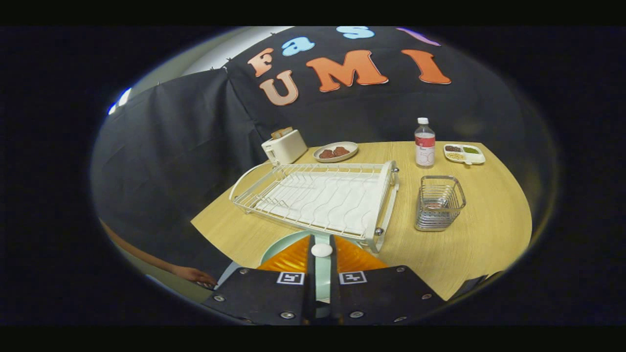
[request] which one is more distant point <373, 98> or point <194, 264>
[reply] Point <194, 264> sits farther back.
[request] which one is more distant point <280, 89> or point <257, 221>
[reply] Point <280, 89> sits farther back.
[request] which one is more distant point <355, 216> or point <319, 108>
[reply] Point <319, 108> sits farther back.
[request] Give me the depth of point <314, 210>.
[reply] 43.5 cm or so.
